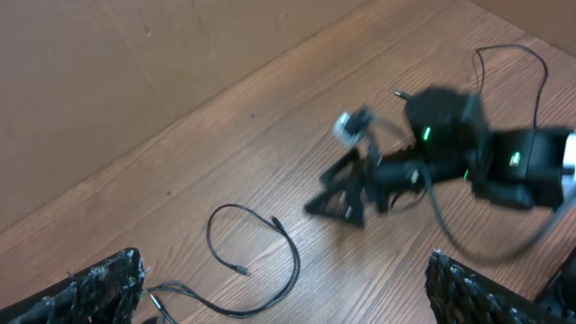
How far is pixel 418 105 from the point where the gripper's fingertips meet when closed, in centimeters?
27.4

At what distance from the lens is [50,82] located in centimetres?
47.2

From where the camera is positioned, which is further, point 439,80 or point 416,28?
point 416,28

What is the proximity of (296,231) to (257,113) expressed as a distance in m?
0.298

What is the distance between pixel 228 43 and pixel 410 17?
1.794 feet

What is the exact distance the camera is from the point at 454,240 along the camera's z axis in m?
0.554

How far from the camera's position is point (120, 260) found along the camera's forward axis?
3.26 inches

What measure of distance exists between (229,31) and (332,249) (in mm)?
503

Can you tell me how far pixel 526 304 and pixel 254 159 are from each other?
600 millimetres

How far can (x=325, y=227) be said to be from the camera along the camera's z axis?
574 millimetres

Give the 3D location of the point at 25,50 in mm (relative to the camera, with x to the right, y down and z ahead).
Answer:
(-386, -163, 424)

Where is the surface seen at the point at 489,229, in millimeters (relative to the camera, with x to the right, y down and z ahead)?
(388, 129, 562)

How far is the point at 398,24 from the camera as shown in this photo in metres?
0.829

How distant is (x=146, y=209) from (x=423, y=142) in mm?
541

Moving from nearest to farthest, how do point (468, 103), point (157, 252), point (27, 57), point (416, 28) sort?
1. point (468, 103)
2. point (27, 57)
3. point (157, 252)
4. point (416, 28)

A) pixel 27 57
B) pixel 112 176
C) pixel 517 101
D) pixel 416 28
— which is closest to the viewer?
pixel 27 57

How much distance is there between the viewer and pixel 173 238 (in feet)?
1.888

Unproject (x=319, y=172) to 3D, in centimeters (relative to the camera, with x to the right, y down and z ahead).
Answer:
(6.4, 2.1, 62.9)

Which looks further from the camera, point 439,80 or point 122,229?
point 439,80

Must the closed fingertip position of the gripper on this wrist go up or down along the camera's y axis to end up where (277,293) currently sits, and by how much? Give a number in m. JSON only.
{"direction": "down", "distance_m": 0.202}

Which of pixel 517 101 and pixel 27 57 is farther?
pixel 517 101

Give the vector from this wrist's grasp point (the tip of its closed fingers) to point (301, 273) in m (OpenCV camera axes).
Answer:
(0.024, 0.170, 0.442)

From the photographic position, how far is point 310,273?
0.537 m

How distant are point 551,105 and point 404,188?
1.967ft

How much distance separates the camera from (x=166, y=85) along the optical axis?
0.620 meters

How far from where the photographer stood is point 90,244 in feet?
1.886

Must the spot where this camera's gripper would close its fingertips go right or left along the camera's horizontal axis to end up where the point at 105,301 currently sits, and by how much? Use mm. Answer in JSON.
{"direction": "left", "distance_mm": 48}
